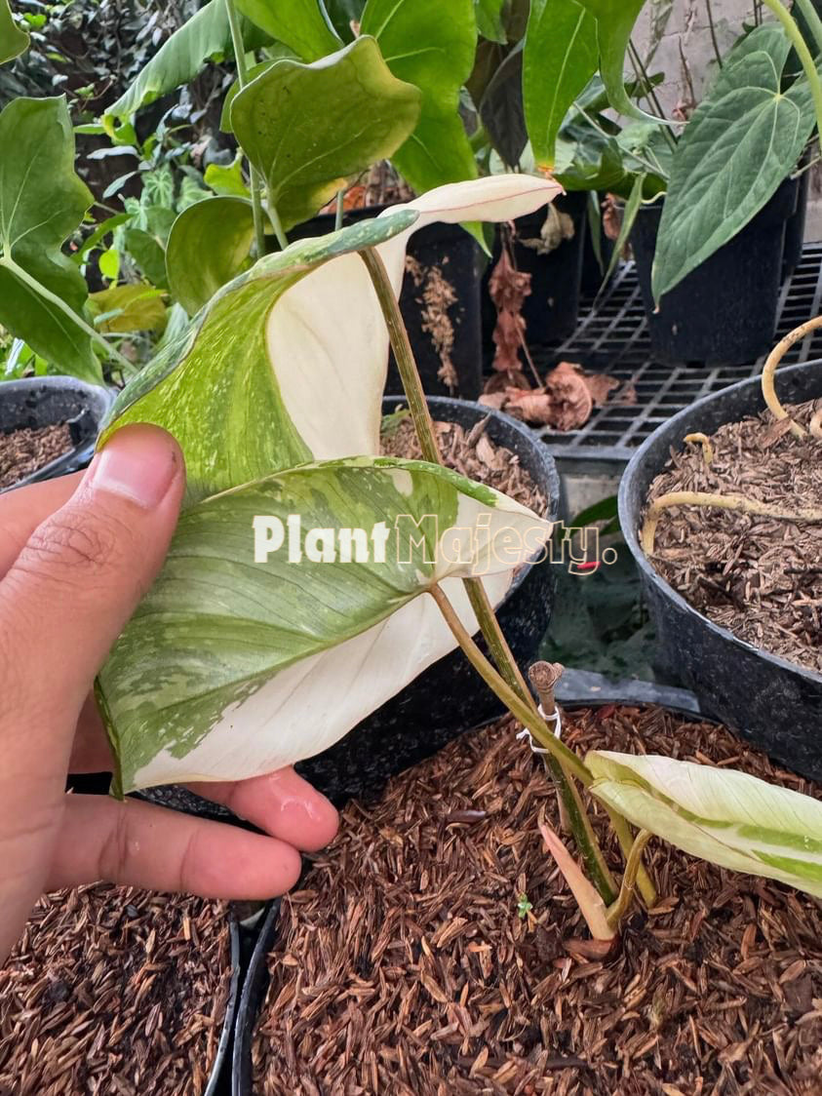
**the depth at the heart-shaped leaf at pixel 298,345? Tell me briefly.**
0.305 metres, roughly.

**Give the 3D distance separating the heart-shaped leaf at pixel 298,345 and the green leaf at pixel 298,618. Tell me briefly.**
Approximately 0.079 metres.

